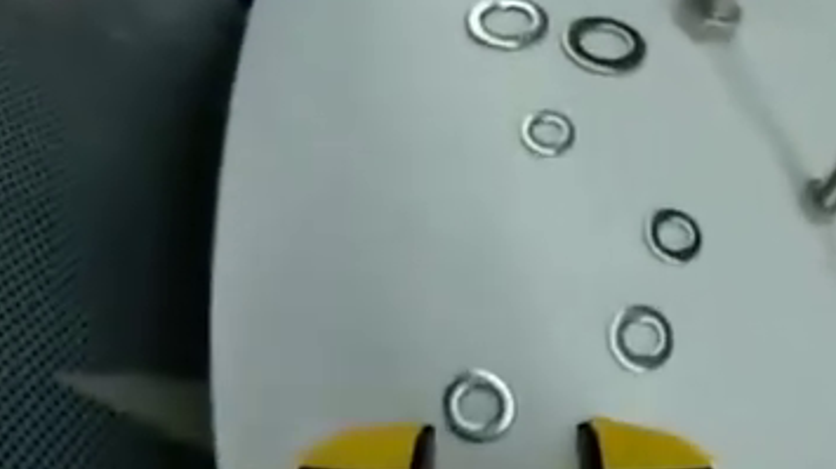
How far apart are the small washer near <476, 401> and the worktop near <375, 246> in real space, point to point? Around 0.059 m.
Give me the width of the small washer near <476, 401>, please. My estimate is 0.019 m.
